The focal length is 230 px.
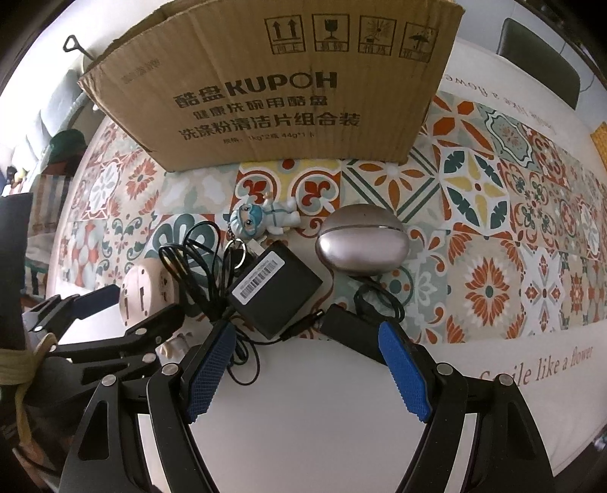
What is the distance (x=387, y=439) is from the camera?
0.139 metres

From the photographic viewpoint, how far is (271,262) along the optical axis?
14.5cm

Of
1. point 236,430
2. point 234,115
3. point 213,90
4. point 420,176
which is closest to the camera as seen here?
point 213,90

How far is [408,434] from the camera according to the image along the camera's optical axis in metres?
0.138

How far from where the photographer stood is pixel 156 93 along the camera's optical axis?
0.319 feet

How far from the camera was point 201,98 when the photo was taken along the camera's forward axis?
11.0 centimetres

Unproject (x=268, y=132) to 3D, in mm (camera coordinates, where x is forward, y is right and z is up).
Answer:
(150, -28, 93)

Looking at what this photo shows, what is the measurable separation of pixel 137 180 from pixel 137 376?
237 millimetres

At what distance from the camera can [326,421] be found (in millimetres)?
148

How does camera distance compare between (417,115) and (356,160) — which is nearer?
(417,115)

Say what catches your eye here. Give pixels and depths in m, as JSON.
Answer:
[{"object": "black power adapter", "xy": [273, 288], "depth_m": 0.141}, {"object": "slim black block", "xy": [353, 333], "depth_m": 0.134}, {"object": "patterned table runner", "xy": [489, 288], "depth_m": 0.154}, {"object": "small masked figurine", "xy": [261, 219], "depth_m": 0.159}, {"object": "silver egg-shaped case", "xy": [362, 244], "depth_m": 0.144}, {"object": "open cardboard box", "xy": [285, 83], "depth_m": 0.104}]

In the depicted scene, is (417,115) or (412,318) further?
(412,318)

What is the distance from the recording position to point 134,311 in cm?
14.1

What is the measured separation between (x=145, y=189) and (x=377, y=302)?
0.852ft

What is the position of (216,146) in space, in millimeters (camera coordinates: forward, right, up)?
(164, -74, 93)

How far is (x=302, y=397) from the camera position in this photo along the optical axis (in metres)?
0.153

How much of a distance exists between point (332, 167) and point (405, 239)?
0.089 m

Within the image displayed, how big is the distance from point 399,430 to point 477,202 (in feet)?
0.685
